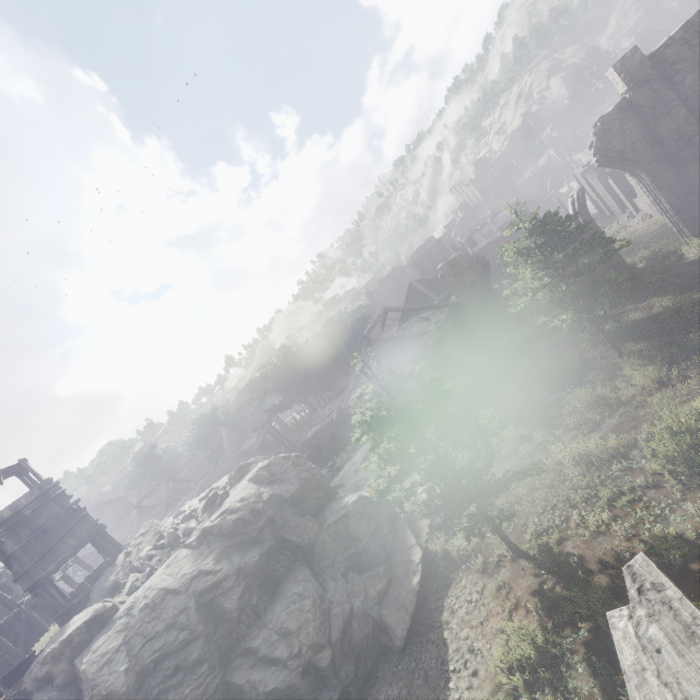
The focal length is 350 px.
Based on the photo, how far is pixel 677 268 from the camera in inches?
792

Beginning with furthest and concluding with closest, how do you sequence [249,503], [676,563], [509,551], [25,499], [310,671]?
1. [25,499]
2. [249,503]
3. [509,551]
4. [310,671]
5. [676,563]

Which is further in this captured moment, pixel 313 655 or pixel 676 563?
pixel 313 655

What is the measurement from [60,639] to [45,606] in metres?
7.77

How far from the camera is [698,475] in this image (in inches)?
384

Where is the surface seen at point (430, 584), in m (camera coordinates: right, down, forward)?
(2.93, 8.54, 12.74)

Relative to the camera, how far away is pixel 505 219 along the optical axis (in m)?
51.8

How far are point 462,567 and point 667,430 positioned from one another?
8.16 meters

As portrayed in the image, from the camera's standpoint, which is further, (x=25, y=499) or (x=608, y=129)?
(x=608, y=129)

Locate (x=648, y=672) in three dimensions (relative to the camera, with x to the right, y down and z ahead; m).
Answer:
(2.45, 2.64, 2.87)

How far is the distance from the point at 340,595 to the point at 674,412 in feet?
43.6

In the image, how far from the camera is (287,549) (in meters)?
14.5

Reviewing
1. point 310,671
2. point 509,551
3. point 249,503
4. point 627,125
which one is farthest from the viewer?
point 627,125

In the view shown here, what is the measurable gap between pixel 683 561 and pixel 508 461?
7.57 meters

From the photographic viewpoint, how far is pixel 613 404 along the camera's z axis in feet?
47.0

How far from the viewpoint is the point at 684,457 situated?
10.3 metres

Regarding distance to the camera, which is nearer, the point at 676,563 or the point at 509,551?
the point at 676,563

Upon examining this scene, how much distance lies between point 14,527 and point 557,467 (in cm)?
2574

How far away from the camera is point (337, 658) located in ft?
35.6

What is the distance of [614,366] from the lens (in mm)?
16531

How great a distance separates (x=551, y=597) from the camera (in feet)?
31.3

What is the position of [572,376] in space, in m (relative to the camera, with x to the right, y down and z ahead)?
(11.52, 1.39, 18.11)

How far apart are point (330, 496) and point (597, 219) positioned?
47996 mm
